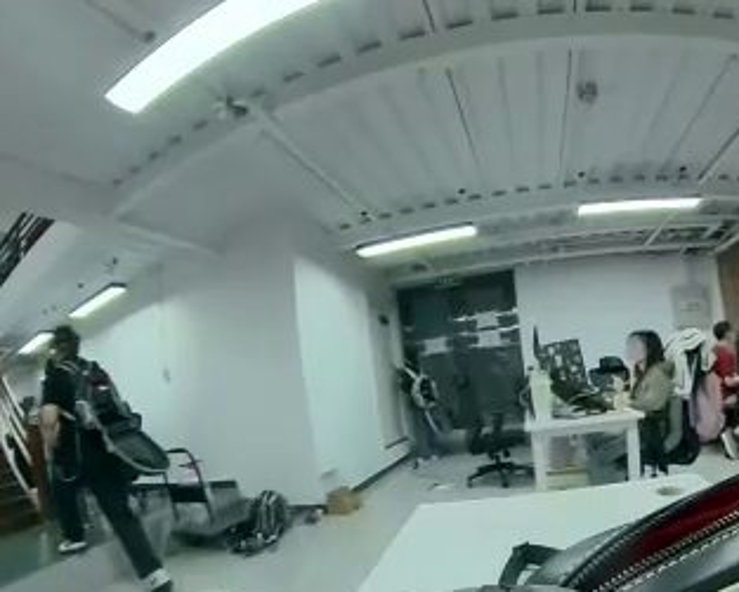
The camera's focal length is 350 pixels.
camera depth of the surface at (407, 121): 2.58 m.
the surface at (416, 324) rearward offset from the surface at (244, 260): 1.31 m.
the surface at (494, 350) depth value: 4.46 m.
